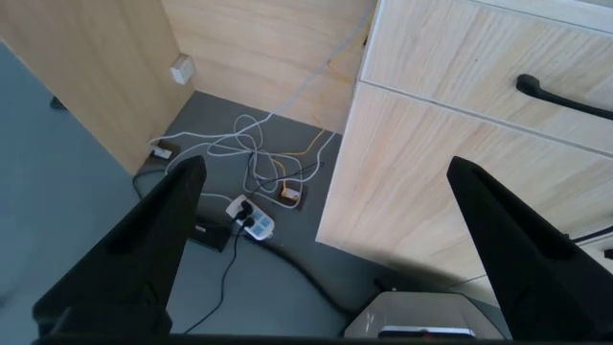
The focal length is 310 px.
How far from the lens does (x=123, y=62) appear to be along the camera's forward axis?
0.877 meters

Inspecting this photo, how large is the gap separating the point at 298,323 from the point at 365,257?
268mm

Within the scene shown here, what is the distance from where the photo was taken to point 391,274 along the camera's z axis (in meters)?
0.974

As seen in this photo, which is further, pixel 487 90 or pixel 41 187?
pixel 41 187

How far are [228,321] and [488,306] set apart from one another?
76.4cm

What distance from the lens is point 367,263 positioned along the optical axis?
3.232 feet

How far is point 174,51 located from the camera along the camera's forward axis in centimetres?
104.1

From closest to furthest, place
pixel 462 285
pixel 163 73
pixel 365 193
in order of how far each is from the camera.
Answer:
pixel 365 193
pixel 462 285
pixel 163 73

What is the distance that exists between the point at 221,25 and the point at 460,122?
2.572 ft

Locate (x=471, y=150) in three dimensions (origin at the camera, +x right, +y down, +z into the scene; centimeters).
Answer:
(22.5, -3.3, 43.7)

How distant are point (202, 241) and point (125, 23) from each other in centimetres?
63.5

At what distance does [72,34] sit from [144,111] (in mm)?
305

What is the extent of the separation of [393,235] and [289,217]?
384 mm

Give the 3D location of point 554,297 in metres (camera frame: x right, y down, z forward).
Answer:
(0.058, 0.029, 0.076)

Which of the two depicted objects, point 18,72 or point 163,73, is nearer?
point 163,73

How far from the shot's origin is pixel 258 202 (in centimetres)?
104.4

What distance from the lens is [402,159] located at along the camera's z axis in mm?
500

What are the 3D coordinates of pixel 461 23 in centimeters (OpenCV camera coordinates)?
(14.4, -14.3, 30.1)

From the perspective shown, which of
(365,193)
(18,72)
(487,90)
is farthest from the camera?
(18,72)

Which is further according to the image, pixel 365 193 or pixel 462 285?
pixel 462 285

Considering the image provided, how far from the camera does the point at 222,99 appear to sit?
1.197 metres

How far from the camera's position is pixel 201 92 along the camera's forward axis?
1206mm

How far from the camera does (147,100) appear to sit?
3.296ft
